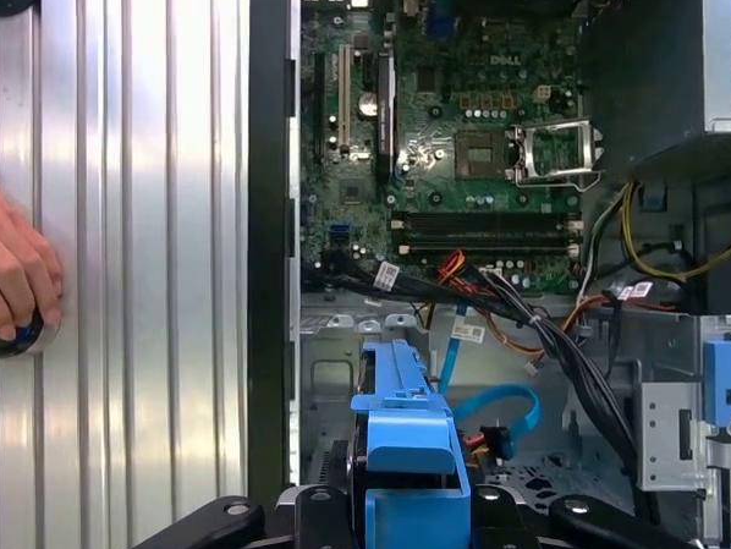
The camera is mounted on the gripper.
Can you tell how far the spot at pixel <505, 3> is from the camera in metres? Answer in a sentence.
The spot at pixel <505, 3> sits 0.381 meters from the camera.
How far is the spot at pixel <649, 289> from where the picture was taken in metres? Answer in a sentence.
The estimated depth of the spot at pixel <649, 289> from the camera is 0.329 meters.
What's the camera depth reading for the spot at pixel <191, 461> in metres? Answer in a sentence.
The spot at pixel <191, 461> has a depth from the camera of 0.426 meters.
